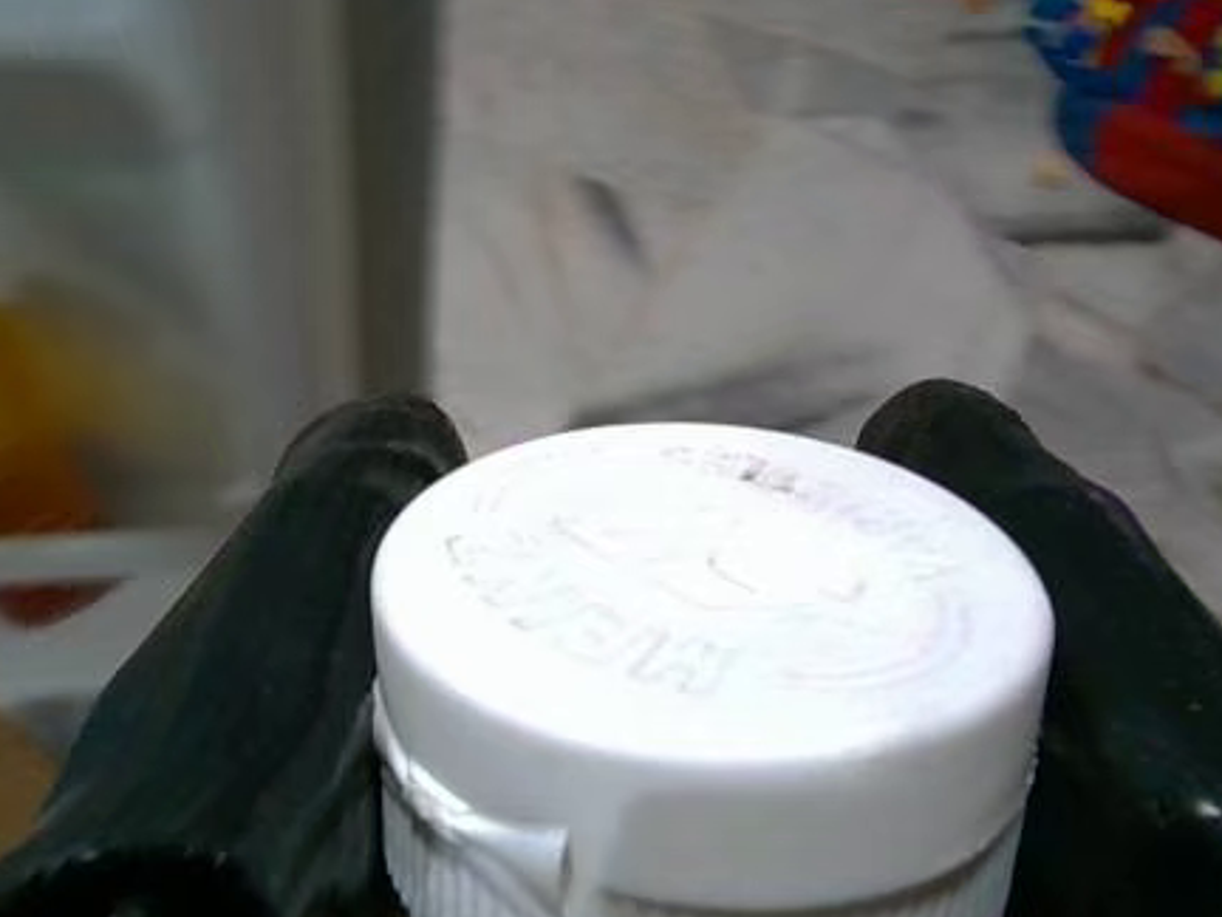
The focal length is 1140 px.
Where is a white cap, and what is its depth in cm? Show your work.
Location: (717, 675)
Endpoints: (380, 740), (1033, 740)
Span in the image = 1033 - 380 = 653 px
Actual span ~ 3.4 cm
Distance from the camera = focal length * actual span / span in the image = 1140 * 3.4 / 653 = 5.9 cm
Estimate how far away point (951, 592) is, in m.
0.062
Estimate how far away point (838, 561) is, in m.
0.064
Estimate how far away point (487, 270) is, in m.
0.985
